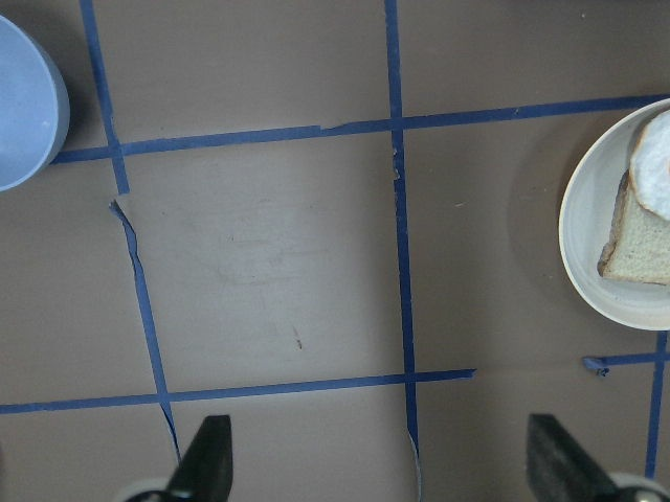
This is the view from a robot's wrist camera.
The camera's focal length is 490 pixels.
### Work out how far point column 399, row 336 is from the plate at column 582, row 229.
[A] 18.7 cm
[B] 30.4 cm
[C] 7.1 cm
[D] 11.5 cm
A

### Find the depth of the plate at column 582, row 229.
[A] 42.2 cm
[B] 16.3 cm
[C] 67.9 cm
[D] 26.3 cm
A

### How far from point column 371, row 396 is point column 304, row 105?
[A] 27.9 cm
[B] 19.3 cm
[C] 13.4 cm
A

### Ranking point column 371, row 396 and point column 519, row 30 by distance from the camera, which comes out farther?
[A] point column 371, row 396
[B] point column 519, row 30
A

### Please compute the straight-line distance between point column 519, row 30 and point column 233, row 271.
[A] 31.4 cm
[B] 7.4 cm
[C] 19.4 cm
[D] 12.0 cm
A

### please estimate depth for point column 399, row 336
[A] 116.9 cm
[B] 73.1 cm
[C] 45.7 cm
C

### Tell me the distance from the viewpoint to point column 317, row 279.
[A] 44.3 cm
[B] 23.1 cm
A

